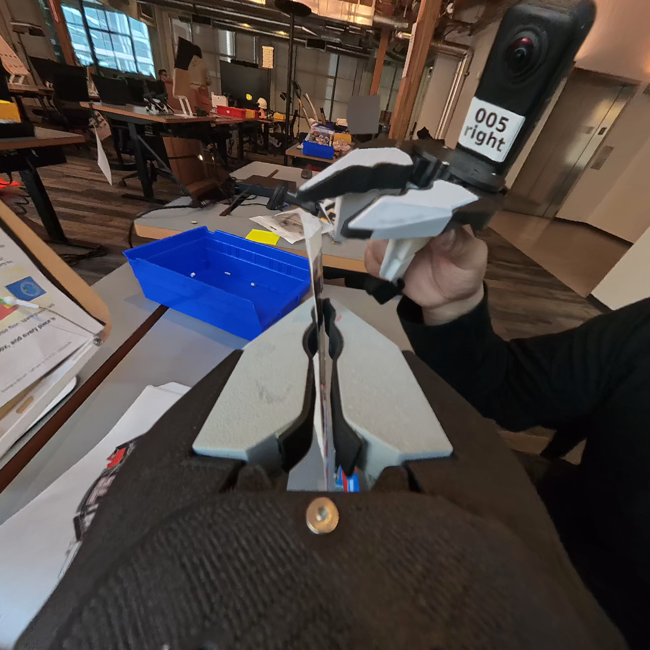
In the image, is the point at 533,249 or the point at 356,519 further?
the point at 533,249

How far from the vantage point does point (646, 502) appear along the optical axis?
0.241 metres

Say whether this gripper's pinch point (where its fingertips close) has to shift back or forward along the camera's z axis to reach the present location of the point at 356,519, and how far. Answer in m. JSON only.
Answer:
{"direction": "back", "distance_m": 0.103}

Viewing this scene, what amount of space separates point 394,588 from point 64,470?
41.4 cm

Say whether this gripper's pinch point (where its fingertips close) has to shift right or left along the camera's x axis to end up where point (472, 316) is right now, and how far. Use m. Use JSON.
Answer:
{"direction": "right", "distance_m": 0.150}

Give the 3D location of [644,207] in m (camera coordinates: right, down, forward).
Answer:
(5.343, -1.962, 4.562)

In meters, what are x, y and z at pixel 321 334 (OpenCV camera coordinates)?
(-0.002, 0.005, 0.127)

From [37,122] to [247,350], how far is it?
19.842 ft

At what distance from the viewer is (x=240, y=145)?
466.8 cm

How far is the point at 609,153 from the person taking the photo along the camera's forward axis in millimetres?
4930

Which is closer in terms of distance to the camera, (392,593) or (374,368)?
(392,593)

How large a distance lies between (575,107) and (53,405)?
7418mm

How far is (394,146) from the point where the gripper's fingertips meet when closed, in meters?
0.127

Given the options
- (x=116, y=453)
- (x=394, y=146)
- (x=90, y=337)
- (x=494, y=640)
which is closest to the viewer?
(x=494, y=640)

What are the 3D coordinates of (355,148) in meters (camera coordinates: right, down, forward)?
(0.019, -0.109, 0.169)

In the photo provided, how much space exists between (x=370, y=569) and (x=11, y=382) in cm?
39.4

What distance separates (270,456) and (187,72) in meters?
3.876

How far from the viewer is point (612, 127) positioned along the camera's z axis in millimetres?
4734

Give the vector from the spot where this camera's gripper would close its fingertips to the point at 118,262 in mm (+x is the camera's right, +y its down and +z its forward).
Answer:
(-1428, -418, 1738)

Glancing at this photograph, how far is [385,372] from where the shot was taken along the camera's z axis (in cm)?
8.6

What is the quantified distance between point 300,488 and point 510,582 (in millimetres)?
325

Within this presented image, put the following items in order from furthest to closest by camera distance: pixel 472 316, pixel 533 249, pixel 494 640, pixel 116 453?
pixel 533 249, pixel 116 453, pixel 472 316, pixel 494 640

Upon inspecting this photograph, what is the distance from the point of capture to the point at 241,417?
7.2 centimetres

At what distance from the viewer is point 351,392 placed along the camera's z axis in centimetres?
7.9

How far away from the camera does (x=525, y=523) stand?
0.052m

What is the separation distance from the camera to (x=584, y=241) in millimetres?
4480
